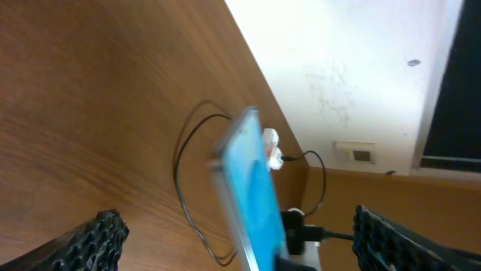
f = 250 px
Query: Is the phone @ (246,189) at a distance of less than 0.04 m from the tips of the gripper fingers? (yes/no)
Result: Yes.
